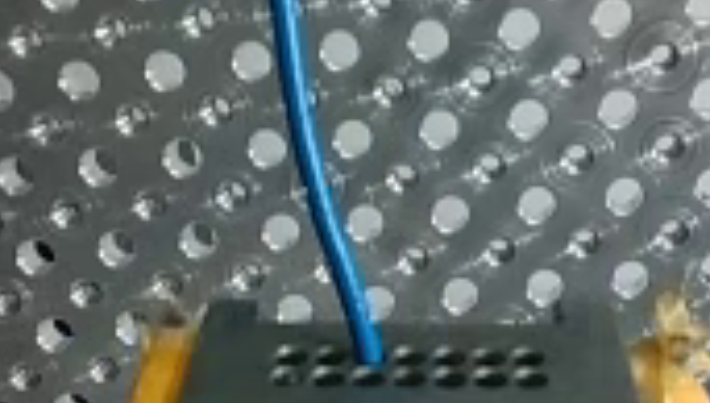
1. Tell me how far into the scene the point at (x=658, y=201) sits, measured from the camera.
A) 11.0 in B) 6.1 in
A)
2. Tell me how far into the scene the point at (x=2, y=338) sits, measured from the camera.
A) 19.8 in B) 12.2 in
B)
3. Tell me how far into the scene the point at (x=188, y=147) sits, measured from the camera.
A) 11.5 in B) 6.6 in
A)
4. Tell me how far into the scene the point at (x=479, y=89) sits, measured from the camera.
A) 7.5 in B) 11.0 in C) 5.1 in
B)
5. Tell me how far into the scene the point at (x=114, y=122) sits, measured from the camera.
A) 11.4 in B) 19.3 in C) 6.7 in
A)
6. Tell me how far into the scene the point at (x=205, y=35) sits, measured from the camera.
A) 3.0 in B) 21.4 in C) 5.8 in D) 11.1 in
D)
